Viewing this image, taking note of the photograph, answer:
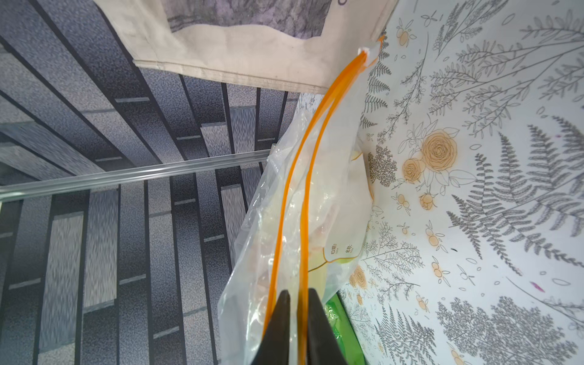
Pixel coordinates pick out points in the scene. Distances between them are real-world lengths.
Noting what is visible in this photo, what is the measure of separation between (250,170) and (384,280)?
0.656 meters

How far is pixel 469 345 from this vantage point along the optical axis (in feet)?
0.724

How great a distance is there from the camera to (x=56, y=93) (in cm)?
43.8

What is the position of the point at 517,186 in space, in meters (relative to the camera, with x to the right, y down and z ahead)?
(0.178, 0.002, 0.163)

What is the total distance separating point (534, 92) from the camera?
0.480 ft

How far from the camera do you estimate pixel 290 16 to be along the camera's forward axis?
0.237 m

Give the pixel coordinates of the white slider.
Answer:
[368, 55]

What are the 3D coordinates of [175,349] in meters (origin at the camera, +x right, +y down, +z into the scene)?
(-0.361, 0.467, 0.616)

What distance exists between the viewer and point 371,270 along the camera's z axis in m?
0.372

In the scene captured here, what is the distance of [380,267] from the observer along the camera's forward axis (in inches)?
13.56

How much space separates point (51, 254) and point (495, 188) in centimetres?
103.5

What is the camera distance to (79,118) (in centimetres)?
50.3

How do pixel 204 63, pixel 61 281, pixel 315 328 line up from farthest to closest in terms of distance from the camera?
1. pixel 61 281
2. pixel 204 63
3. pixel 315 328

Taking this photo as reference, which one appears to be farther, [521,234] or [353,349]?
[353,349]

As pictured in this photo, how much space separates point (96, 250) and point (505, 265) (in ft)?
3.135

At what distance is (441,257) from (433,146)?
120 millimetres

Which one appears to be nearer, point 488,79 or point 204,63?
point 488,79

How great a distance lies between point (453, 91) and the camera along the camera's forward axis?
196mm
